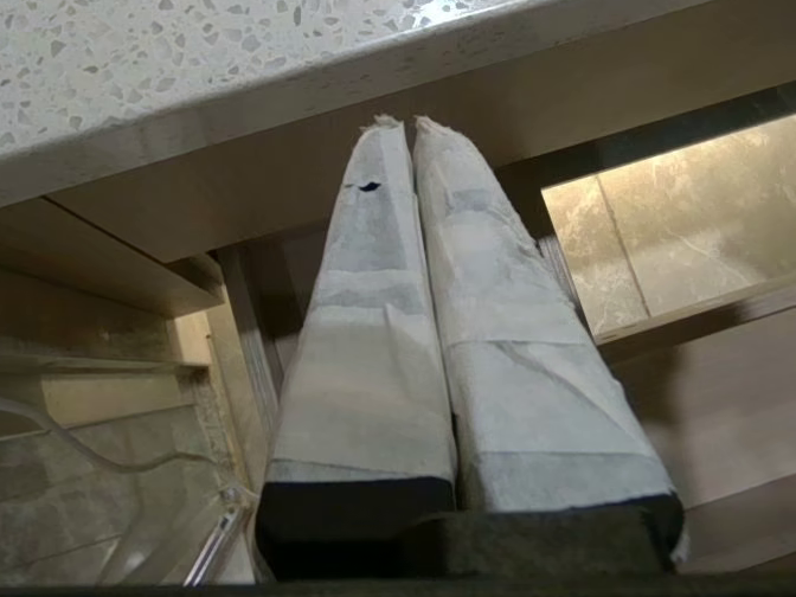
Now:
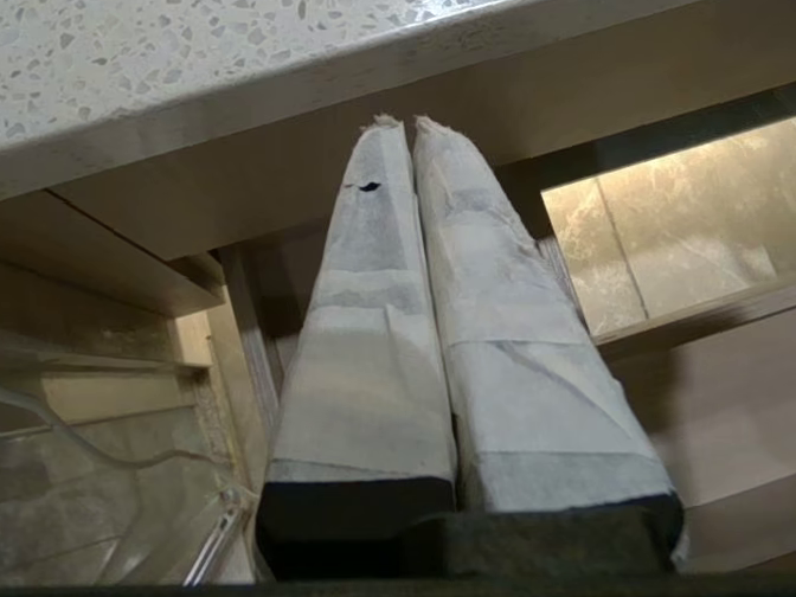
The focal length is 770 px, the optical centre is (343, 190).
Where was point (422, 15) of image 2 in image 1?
[419, 21]
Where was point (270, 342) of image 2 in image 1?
[269, 343]
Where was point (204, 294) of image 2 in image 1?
[203, 294]
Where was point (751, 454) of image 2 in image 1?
[753, 453]
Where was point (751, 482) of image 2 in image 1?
[753, 481]
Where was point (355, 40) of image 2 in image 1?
[352, 47]
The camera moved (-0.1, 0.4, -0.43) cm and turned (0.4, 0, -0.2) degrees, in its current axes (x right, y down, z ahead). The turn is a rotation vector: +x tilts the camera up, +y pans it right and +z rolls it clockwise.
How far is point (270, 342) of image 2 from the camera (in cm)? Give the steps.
Match in image 1: (269, 343)
Lens distortion: small
With the camera's turn undone = (269, 343) rotated by (-0.4, 0, 0.2) degrees = (268, 348)
Disparity in y = 348 - 342 = 6 px, too small to triangulate
Estimated depth ~ 66.0 cm
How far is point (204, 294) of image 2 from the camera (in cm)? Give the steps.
Match in image 1: (203, 294)
Lens distortion: small
With the camera's turn undone = (203, 294) rotated by (-0.4, 0, 0.2) degrees = (202, 299)
Disparity in y = 299 - 294 = 5 px, too small to triangulate
Estimated depth ~ 69.3 cm
